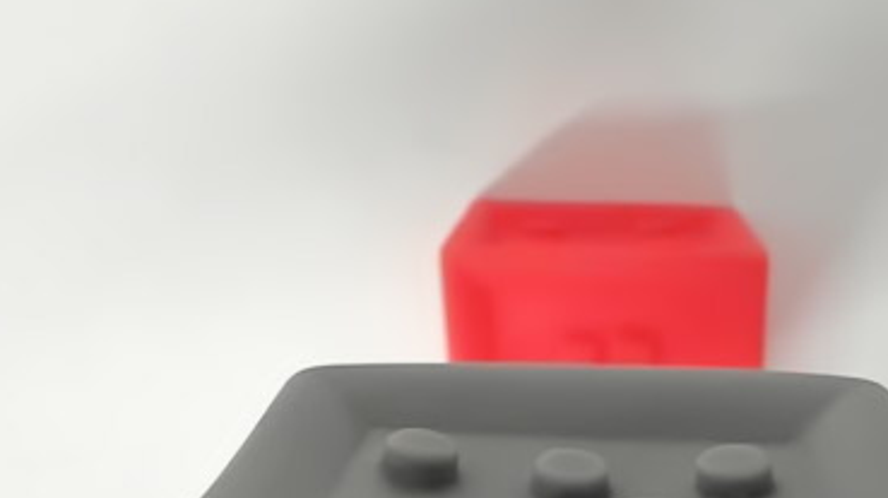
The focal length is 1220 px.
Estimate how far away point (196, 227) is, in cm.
25.3
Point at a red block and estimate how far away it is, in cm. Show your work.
Location: (549, 282)
Edge pixels: (443, 279), (765, 287)
Apparent size = √((765 − 443)² + (287 − 279)²) = 322 px
Physical size ≈ 5.3 cm
Depth = focal length × physical size ÷ apparent size = 1220 × 5.3 ÷ 322 = 20.1 cm
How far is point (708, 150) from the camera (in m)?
0.246
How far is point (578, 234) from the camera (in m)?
0.226
